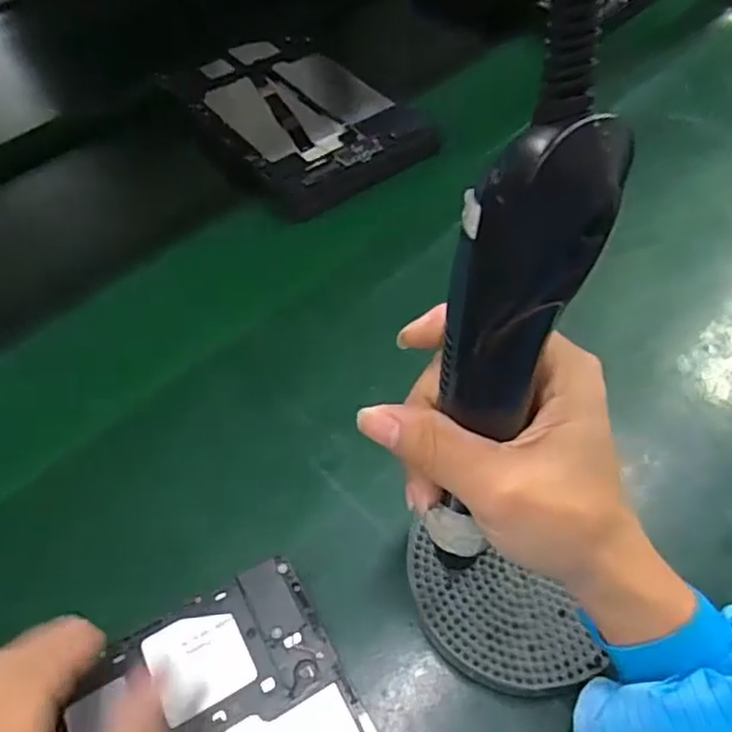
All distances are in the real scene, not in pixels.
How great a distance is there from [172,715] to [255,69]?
542 mm

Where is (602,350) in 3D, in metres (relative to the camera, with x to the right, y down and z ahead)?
(0.167, -0.011, 0.454)

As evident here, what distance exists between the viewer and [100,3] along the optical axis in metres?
0.912

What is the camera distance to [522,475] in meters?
0.222

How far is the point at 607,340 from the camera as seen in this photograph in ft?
1.497

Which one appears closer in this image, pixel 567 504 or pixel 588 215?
pixel 588 215

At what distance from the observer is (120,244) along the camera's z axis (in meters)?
0.688

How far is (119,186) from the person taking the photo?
657 mm

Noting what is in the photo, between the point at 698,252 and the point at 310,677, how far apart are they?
381 mm

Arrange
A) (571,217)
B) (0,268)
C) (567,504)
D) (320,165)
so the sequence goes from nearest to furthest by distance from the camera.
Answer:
1. (571,217)
2. (567,504)
3. (320,165)
4. (0,268)

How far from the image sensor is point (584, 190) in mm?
159

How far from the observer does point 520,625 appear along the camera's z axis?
1.027 feet

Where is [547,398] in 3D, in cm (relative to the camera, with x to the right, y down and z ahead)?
(6.5, 1.2, 23.1)

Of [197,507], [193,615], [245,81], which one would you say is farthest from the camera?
[245,81]

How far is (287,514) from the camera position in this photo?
1.170 feet

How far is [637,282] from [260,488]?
30.8 centimetres

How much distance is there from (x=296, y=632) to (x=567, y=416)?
0.162 metres

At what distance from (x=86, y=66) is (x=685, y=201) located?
886mm

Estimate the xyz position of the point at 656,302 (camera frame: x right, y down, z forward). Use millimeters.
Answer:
(204, -45, 452)

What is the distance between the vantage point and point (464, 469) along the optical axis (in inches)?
8.78

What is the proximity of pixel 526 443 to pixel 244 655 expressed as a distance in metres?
0.166

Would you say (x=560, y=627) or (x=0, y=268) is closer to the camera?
(x=560, y=627)

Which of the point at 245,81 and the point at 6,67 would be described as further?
the point at 6,67
